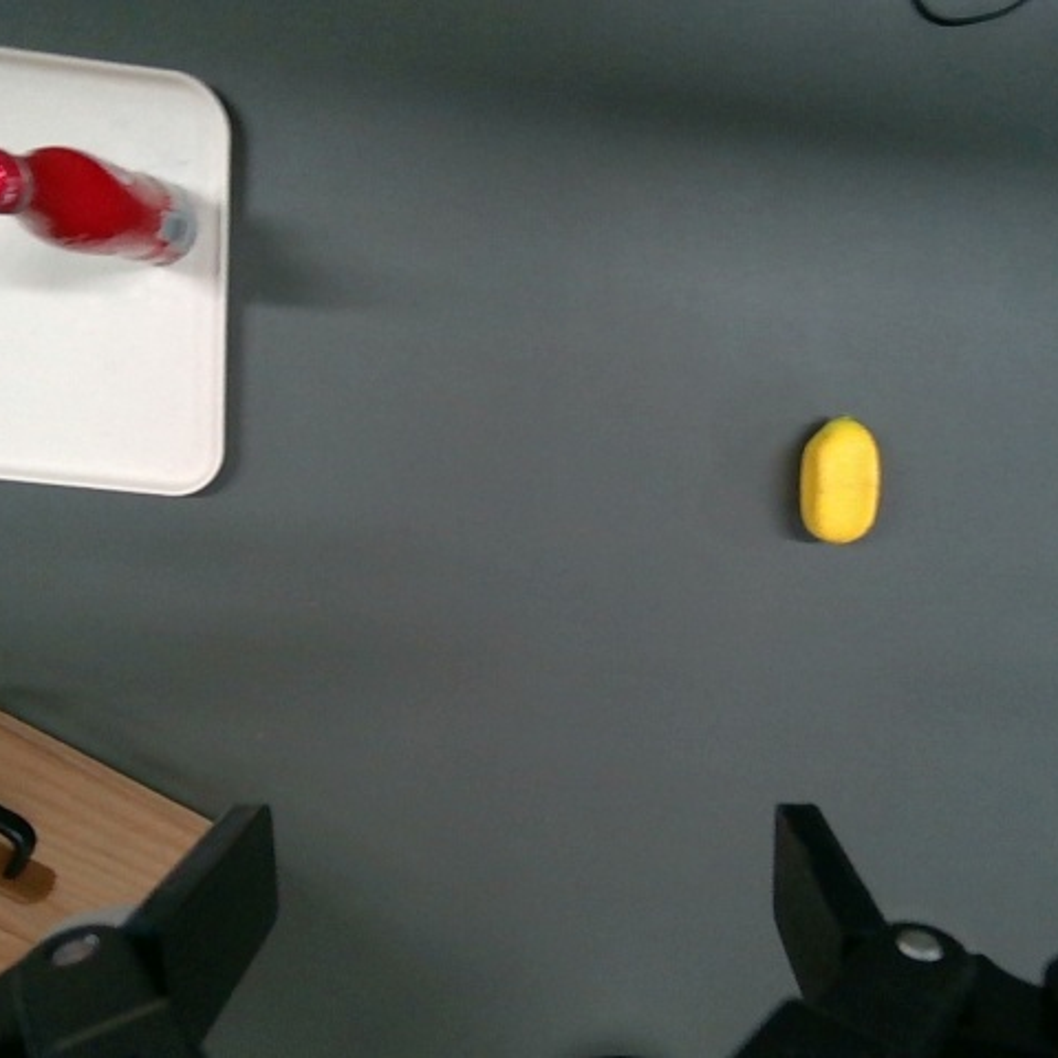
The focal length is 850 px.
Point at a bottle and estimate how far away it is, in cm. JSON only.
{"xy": [76, 199], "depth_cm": 41.7}
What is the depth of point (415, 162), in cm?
54.6
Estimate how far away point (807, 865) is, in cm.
11.5
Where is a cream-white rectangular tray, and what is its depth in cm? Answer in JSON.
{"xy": [16, 358], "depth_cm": 56.0}
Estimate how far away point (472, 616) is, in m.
0.621
